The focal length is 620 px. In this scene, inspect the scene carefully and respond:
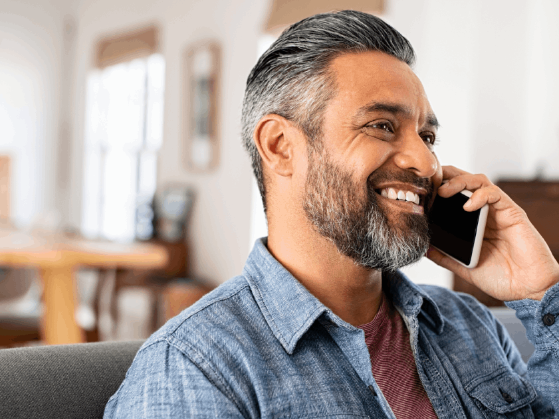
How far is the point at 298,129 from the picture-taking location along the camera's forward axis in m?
1.05

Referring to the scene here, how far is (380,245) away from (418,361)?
8.2 inches

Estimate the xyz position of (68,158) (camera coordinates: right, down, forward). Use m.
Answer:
(-2.61, -0.63, 7.54)

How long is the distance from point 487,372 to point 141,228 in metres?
4.86

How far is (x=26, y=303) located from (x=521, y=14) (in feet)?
14.5

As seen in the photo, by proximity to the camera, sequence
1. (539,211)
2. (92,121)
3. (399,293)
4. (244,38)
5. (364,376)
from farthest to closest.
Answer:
(92,121)
(244,38)
(539,211)
(399,293)
(364,376)

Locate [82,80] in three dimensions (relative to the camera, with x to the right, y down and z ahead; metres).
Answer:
(-2.36, -1.55, 7.32)

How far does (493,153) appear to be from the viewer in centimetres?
396

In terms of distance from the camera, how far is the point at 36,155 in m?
7.47

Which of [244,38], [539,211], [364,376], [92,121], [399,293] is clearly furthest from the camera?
[92,121]

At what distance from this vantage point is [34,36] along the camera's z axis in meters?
7.43

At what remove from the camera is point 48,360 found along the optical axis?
0.91 meters

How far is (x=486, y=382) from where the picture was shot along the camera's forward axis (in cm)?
108

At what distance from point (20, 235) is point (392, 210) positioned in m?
2.60

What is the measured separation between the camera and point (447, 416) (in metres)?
0.99

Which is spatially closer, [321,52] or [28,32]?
[321,52]

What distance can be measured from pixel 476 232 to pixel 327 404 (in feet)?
1.42

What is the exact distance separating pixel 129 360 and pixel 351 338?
0.36 meters

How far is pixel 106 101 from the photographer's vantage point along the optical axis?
7.02 m

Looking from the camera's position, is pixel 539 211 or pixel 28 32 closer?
pixel 539 211

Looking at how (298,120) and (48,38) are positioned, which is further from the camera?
(48,38)

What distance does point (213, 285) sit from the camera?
5.35 meters

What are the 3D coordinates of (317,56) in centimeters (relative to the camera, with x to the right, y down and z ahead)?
(6, -26, 106)
